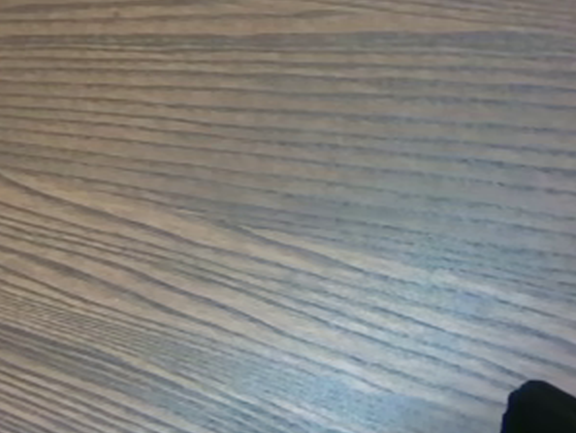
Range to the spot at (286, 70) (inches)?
12.3 inches

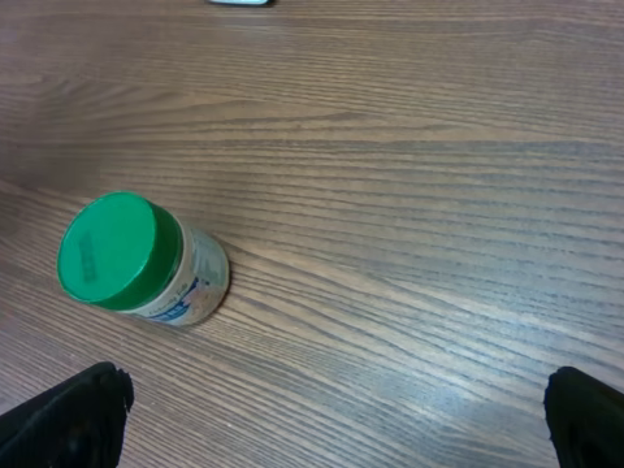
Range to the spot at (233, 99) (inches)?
14.7 inches

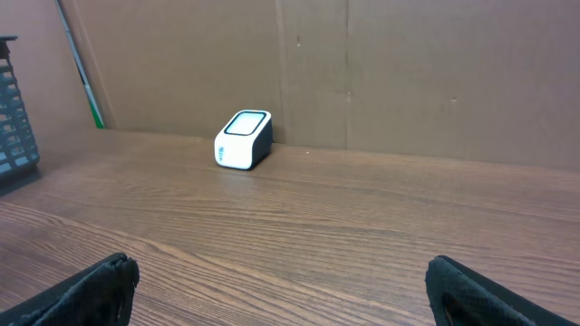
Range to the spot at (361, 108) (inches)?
23.6 inches

